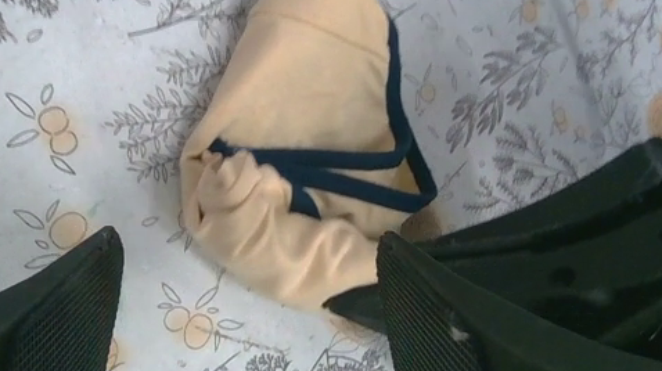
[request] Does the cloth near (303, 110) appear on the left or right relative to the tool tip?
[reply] right
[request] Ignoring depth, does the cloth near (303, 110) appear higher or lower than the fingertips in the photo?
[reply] higher
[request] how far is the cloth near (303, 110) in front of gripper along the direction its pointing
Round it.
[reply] about 3 in
